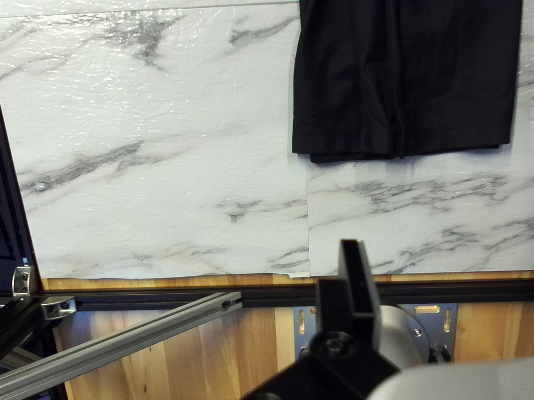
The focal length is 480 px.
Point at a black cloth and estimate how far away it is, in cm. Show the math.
Pixel: (403, 84)
Edges: (293, 81), (515, 81)
Apparent size = 515 − 293 = 222 px
True size ≈ 20.8 cm
Distance from the camera = focal length × true size ÷ apparent size = 480 × 20.8 ÷ 222 = 45.0 cm
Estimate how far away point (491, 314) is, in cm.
55.6
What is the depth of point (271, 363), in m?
0.587
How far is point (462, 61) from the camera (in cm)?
45.4
